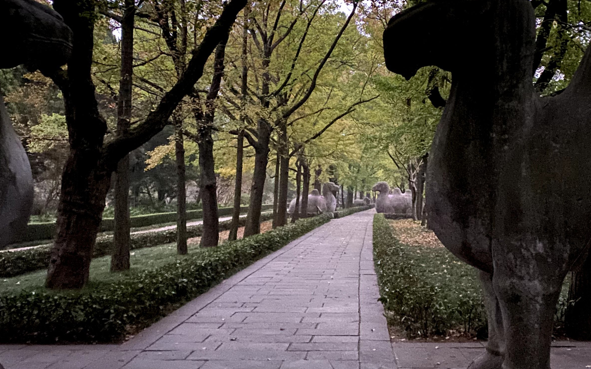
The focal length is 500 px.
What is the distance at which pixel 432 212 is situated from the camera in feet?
12.4

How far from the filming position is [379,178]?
178 feet

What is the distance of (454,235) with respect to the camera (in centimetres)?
367

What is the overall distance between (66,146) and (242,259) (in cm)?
1604

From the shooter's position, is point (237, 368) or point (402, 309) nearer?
point (237, 368)

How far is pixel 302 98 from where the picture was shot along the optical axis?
1681cm

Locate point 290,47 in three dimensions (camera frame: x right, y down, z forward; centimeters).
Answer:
(-14, -463, 1693)

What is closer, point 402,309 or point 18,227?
point 18,227

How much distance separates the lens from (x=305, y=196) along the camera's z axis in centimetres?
3260

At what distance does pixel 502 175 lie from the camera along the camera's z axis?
3426mm

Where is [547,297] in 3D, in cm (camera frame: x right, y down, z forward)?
(174, 78, 332)

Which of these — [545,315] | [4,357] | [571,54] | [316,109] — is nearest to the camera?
[545,315]

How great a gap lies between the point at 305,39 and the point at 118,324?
1288 cm

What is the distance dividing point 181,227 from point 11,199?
10013 millimetres

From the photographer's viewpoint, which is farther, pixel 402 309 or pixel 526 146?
pixel 402 309

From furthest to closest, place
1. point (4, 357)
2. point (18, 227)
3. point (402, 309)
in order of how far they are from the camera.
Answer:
1. point (402, 309)
2. point (4, 357)
3. point (18, 227)

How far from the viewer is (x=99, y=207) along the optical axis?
832 cm

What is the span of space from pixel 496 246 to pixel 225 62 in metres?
11.9

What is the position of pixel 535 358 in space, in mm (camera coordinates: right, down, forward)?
(1690, 1227, 3424)

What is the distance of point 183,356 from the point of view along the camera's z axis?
18.0 feet

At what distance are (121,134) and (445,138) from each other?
22.3 ft

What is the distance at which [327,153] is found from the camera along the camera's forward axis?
24845 mm

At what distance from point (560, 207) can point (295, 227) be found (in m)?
18.5
